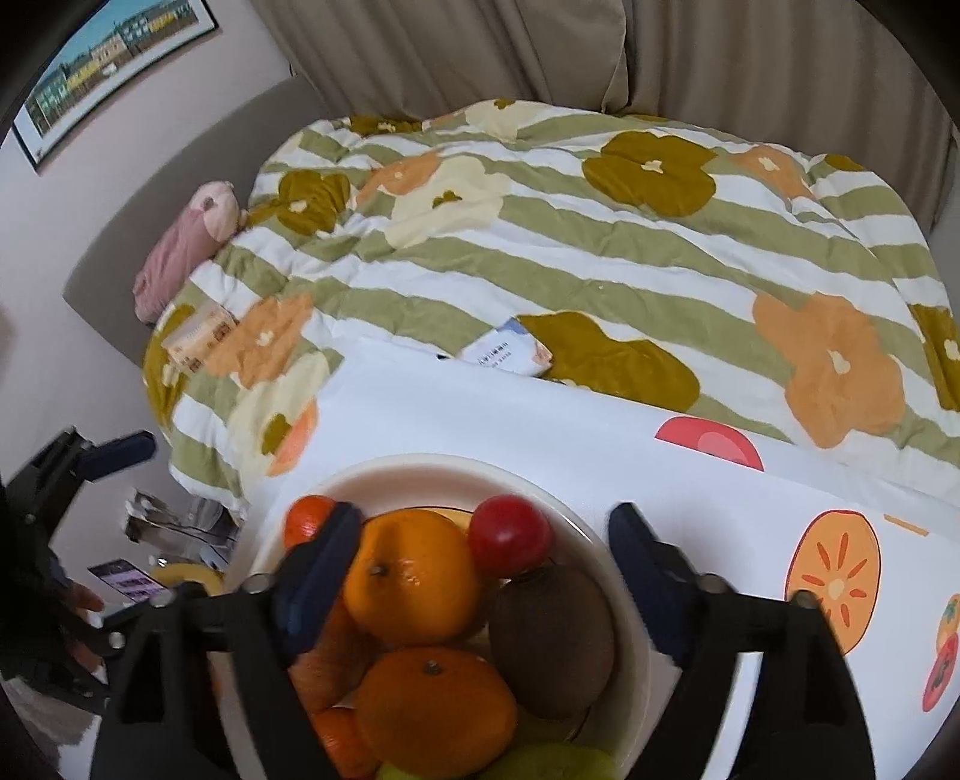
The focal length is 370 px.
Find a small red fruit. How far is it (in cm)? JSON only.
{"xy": [509, 534], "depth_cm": 12.8}
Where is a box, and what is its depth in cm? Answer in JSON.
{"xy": [195, 336], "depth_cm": 55.3}
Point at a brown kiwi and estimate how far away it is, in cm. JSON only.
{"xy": [549, 639], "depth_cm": 11.1}
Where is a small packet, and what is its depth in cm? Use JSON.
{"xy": [507, 351], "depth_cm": 43.9}
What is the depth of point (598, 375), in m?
0.411
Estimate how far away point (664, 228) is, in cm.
47.6
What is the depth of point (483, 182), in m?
0.614
